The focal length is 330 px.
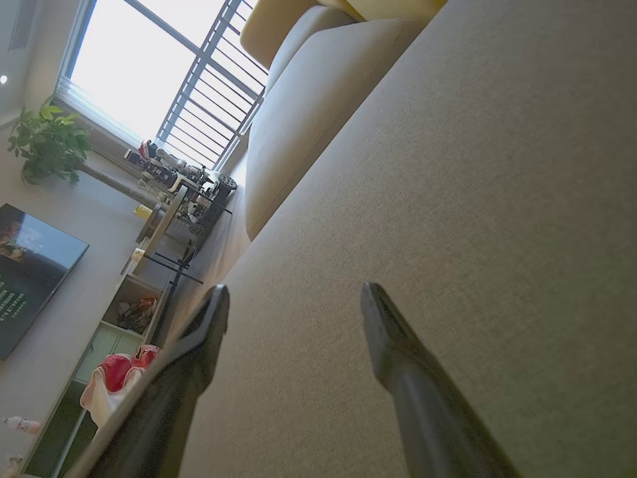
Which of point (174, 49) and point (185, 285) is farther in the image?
point (174, 49)

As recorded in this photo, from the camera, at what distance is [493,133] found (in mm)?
219

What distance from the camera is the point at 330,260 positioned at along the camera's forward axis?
291mm

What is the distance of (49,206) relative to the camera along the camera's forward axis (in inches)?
113.81

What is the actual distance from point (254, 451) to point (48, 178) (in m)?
3.982

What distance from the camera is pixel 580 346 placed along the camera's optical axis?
0.442 feet

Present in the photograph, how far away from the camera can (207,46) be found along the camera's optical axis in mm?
3609

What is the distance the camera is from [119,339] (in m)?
2.155

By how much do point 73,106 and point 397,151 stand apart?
454.6 cm

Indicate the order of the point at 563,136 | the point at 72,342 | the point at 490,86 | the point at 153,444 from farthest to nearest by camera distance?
1. the point at 72,342
2. the point at 490,86
3. the point at 563,136
4. the point at 153,444

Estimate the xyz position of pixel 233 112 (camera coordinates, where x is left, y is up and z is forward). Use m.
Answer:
(1.034, 1.523, 4.003)

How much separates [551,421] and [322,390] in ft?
0.435

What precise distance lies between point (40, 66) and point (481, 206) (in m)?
4.668

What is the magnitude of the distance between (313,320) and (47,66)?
14.938ft

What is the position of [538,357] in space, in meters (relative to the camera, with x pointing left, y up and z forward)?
(-0.094, -0.051, 0.143)

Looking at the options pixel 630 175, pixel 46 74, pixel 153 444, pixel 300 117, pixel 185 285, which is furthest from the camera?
pixel 46 74

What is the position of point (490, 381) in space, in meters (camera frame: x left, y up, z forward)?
(-0.079, -0.066, 0.152)

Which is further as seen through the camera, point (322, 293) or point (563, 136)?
point (322, 293)

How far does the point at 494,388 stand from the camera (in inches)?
5.89

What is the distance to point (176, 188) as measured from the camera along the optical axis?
299.6cm

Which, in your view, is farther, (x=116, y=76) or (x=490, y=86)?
(x=116, y=76)

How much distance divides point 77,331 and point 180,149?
2624mm

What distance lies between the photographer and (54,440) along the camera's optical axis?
5.416ft
